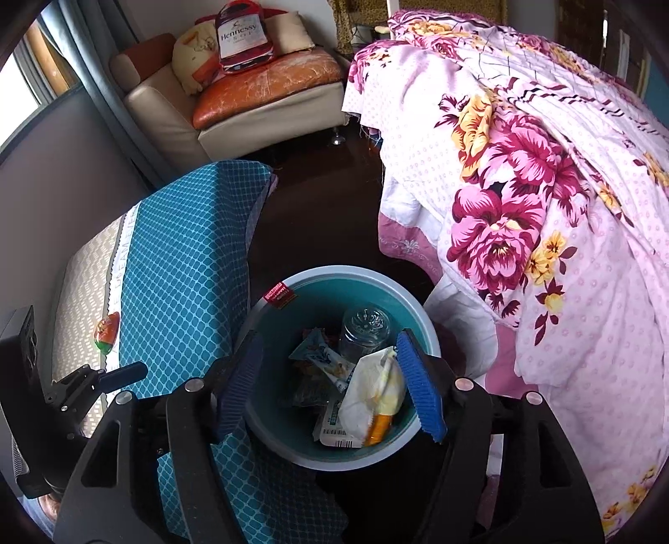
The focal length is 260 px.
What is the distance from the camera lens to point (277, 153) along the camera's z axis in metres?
1.210

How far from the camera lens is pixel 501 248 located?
20.7 cm

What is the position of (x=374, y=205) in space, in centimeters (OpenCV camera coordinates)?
(17.0, -25.0, 96.6)

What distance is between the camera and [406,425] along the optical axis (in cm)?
22.0

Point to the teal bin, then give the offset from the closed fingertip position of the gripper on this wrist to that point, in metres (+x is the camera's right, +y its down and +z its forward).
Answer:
(393, 285), offset (0.071, -0.020, 0.157)

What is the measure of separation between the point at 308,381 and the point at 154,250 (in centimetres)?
30.5

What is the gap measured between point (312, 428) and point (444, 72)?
0.559m

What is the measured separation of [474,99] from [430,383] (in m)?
0.318

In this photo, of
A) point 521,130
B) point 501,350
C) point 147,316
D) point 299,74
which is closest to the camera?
point 521,130

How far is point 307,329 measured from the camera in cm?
40.5

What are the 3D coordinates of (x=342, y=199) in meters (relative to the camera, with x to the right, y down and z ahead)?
(0.051, -0.287, 1.016)

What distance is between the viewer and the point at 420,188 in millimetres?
345

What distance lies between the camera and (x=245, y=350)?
0.100 m

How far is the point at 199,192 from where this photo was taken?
1.195ft

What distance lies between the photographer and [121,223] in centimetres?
39.5

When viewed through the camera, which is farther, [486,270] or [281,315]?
[281,315]

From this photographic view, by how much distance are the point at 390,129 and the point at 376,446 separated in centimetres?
44.2

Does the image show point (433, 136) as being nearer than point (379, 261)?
Yes
